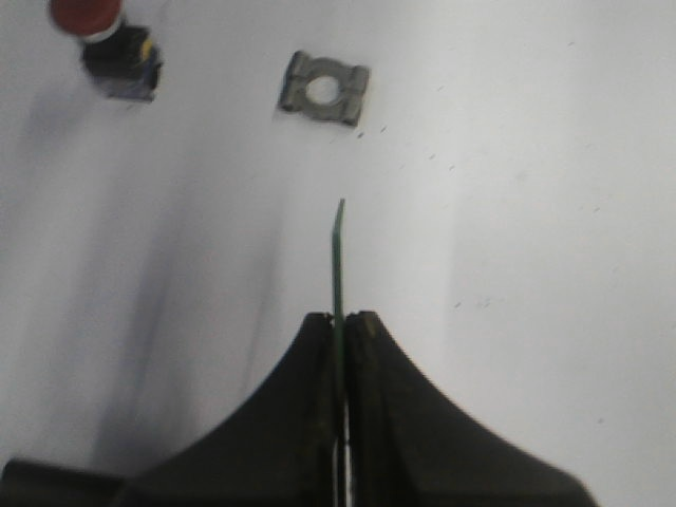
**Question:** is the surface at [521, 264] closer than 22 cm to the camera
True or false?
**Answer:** false

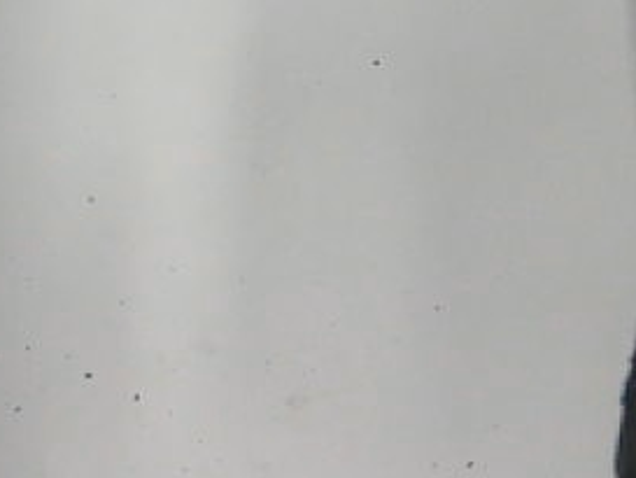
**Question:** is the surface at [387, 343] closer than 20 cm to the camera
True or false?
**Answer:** false

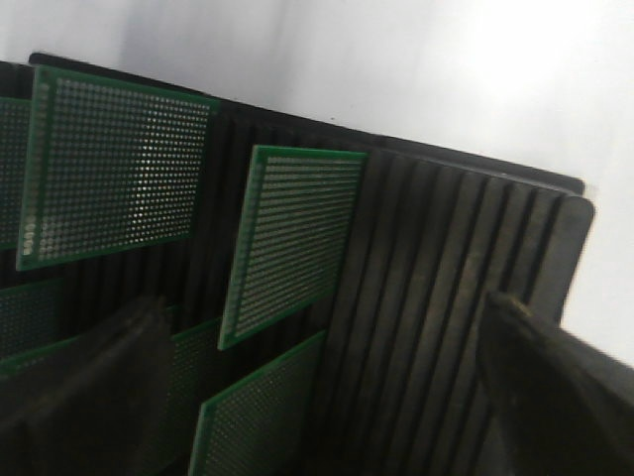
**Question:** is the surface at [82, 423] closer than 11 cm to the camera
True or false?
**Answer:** true

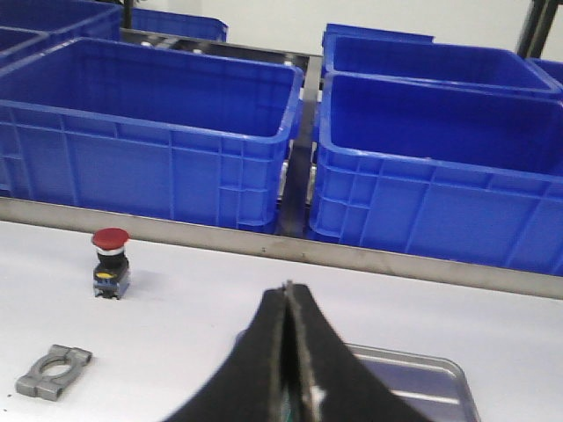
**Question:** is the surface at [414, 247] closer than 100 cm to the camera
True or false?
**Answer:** true

